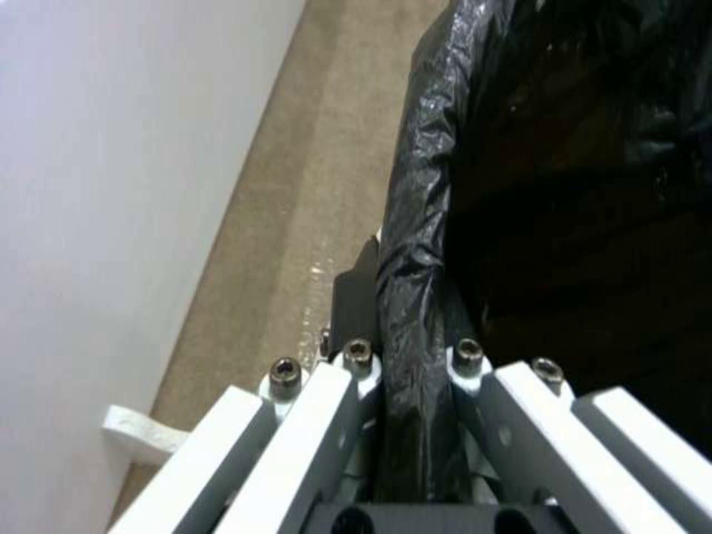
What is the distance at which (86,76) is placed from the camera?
1.309 ft

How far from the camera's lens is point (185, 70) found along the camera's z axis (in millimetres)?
578

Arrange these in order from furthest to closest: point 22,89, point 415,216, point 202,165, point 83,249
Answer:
point 202,165
point 83,249
point 22,89
point 415,216

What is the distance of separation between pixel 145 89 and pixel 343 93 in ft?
1.86

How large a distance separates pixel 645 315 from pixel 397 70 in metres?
0.94

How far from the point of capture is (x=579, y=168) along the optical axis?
186mm

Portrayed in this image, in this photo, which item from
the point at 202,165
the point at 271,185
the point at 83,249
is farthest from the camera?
the point at 271,185

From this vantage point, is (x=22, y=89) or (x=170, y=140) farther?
(x=170, y=140)

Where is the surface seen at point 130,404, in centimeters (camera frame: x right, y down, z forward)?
(-31.4, 14.2, 49.7)

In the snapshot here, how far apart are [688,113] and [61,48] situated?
0.51 metres

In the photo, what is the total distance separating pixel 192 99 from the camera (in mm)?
603

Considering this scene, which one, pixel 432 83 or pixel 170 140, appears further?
pixel 170 140

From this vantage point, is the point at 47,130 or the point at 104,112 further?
the point at 104,112

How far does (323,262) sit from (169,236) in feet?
0.87

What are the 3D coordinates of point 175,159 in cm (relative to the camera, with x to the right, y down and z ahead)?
(-28.6, -12.8, 56.8)

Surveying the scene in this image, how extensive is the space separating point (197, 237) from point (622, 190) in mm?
623

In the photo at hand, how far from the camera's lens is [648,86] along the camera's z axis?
171 mm

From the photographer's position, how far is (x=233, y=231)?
28.93 inches

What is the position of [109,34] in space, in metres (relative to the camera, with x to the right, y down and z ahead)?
(-0.295, -0.208, 0.427)

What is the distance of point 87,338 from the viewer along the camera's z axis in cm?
42.1

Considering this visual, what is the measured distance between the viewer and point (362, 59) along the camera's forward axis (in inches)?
41.63

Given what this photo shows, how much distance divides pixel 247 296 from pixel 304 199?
0.21 m

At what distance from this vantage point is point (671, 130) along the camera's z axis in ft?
0.57
